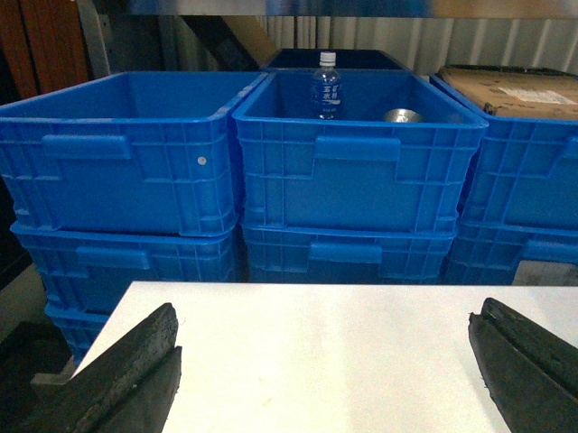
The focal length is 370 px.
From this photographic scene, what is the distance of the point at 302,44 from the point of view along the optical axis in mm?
1723

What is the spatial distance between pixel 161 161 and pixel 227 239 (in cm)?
13.9

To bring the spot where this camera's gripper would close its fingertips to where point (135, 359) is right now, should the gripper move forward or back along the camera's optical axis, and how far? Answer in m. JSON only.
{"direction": "back", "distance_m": 0.023}

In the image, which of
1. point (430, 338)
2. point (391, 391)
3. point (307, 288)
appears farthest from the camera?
point (307, 288)

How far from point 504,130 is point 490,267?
0.723 feet

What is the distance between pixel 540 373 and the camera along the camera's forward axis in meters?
0.079

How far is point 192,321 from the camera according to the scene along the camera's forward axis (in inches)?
17.19

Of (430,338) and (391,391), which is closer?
(391,391)

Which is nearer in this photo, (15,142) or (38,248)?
(15,142)

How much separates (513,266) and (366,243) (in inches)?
9.81

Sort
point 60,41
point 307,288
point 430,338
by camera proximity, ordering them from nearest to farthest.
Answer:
point 430,338 → point 307,288 → point 60,41

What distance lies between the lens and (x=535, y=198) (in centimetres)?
51.2

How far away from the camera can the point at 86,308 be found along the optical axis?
1.895ft

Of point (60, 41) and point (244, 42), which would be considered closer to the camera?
point (60, 41)

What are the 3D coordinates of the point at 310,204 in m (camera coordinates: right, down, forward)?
(0.019, -0.030, 0.500)

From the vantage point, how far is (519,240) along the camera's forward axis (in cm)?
54.1

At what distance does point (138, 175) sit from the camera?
1.479ft

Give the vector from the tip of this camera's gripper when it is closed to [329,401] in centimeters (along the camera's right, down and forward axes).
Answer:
(2.3, 14.6, 24.8)

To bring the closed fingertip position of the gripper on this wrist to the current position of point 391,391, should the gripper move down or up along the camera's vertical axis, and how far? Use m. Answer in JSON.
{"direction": "down", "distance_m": 0.142}

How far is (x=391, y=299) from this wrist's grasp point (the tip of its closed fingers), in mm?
396

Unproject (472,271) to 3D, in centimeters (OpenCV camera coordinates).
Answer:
(28.2, 7.4, 58.3)

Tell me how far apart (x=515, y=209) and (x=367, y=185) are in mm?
230

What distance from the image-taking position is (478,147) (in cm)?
44.9

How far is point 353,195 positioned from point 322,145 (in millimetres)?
88

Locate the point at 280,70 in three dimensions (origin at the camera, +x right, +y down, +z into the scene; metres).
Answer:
(-0.034, -0.334, 0.782)

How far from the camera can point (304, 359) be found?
392 mm

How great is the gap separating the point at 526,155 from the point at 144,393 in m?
0.541
